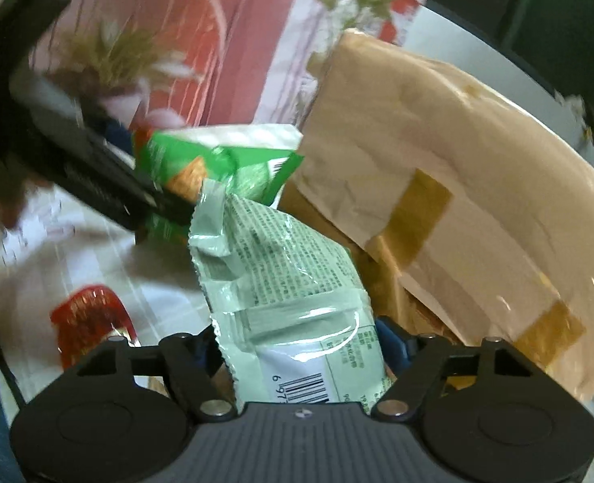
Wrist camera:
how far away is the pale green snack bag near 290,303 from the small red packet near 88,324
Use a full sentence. The vector from the small red packet near 88,324 to the pale green snack bag near 290,303 has a length of 171 mm.
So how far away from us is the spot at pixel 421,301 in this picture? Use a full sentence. Along the camera's viewing axis, the spot at pixel 421,301 is 175 mm out.
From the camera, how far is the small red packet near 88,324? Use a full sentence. The small red packet near 88,324 lies at roughly 174 mm from the camera.
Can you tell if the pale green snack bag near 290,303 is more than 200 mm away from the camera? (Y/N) N
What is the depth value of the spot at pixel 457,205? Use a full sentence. By my estimate, the spot at pixel 457,205 is 146 mm from the camera.
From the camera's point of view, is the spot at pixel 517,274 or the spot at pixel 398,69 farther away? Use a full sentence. Between the spot at pixel 398,69 and the spot at pixel 517,274, the one lying at greater depth is the spot at pixel 398,69.
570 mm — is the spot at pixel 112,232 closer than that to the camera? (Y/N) Y
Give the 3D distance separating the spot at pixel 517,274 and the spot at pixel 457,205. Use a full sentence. The spot at pixel 517,274 and the spot at pixel 457,205 are 50 mm apart.
